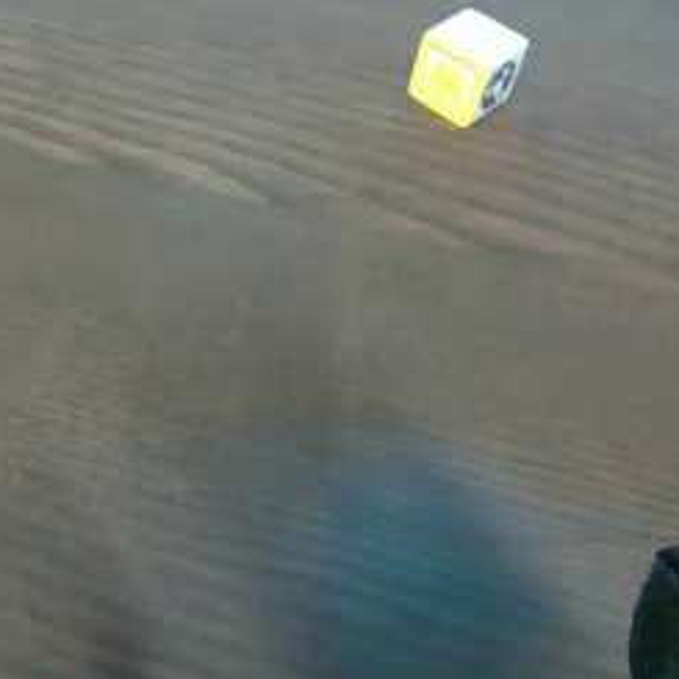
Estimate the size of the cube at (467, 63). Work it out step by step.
Actual size ≈ 4.1 cm
Opposite edges: (442, 115), (489, 20)
Size in pixels = √((489 - 442)² + (115 - 20)²) = 106 px
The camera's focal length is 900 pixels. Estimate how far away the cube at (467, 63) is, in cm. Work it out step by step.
Depth = focal length · actual size / size in pixels = 900 · 4.1 / 106 = 34.8 cm
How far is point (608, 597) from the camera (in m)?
0.232
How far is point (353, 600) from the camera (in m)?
0.225
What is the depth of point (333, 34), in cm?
39.2
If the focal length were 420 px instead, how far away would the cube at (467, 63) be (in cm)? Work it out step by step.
Depth = focal length · actual size / size in pixels = 420 · 4.1 / 106 = 16.2 cm
